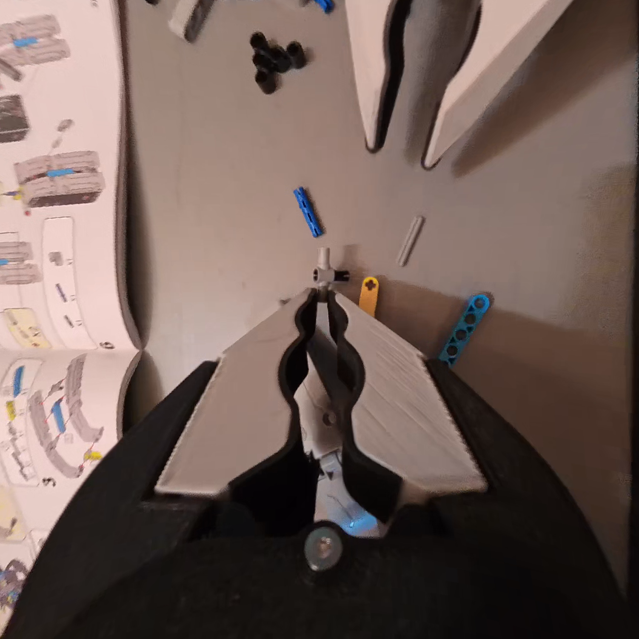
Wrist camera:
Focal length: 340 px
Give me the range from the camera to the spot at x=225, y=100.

172 mm

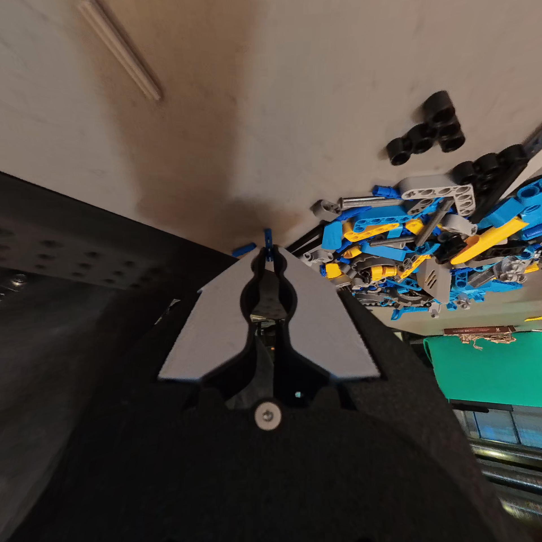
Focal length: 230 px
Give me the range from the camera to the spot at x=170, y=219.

147 mm

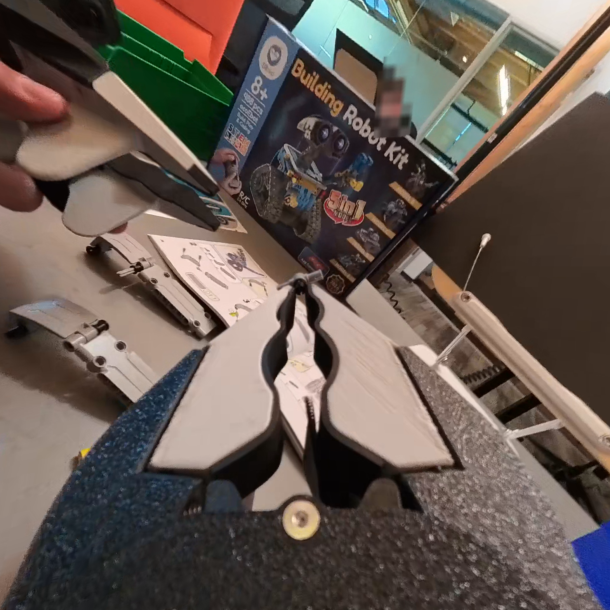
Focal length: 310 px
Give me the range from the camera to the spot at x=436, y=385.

81 mm

